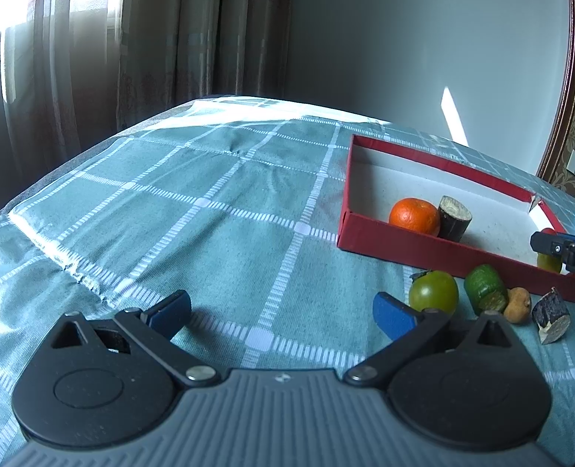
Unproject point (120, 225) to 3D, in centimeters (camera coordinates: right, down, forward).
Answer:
(-13.5, -0.6, 19.5)

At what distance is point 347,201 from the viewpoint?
19.6 cm

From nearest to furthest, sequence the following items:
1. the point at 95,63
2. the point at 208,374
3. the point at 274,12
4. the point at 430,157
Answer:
the point at 208,374 < the point at 430,157 < the point at 95,63 < the point at 274,12

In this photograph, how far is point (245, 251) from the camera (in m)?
0.193

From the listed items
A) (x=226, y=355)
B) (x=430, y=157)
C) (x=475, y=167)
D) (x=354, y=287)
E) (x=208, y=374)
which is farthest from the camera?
(x=475, y=167)

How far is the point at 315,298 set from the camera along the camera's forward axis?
16.9 centimetres

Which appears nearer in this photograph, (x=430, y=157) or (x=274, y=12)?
(x=430, y=157)

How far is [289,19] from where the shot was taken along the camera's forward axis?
98.7 cm

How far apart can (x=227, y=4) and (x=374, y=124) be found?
69.6cm

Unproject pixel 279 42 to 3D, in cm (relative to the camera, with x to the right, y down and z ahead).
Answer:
(-3.5, -87.2, 104.6)

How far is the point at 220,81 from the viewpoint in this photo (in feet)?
2.836

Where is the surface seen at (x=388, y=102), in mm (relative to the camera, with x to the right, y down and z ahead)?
(429, -549, 1023)

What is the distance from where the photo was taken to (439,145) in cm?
49.6

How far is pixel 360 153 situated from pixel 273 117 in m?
0.212

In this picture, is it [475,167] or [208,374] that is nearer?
[208,374]

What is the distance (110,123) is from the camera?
0.595 m

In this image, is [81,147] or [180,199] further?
[81,147]

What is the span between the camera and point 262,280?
174 millimetres

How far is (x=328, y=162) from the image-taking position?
33.0 centimetres

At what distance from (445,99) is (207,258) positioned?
3.711 ft

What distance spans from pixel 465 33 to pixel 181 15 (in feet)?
3.360

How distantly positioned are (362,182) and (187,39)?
726 millimetres

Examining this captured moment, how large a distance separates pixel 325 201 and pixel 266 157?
0.346 ft
